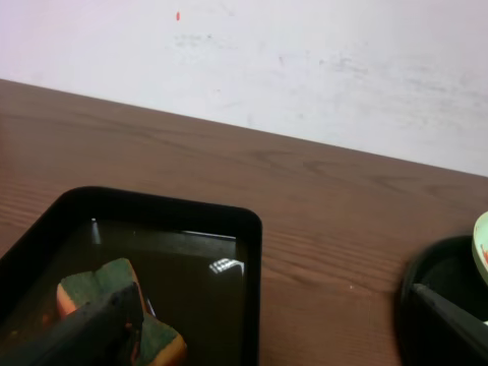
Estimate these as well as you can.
L/R of the rectangular tray at 77,238 w.r.t. gripper:
Left.
fingers to the rectangular tray at 77,238 forward along the gripper's axis:
18.7 cm.
